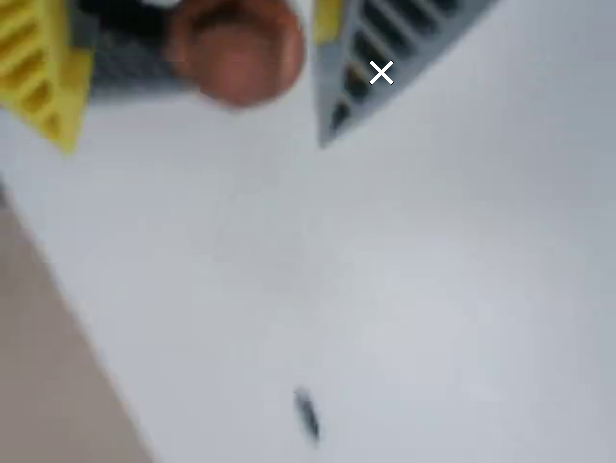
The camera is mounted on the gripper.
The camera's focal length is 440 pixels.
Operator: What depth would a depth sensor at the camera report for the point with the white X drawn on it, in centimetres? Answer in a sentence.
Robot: In camera coordinates, the point with the white X drawn on it has a depth of 8.7 cm.
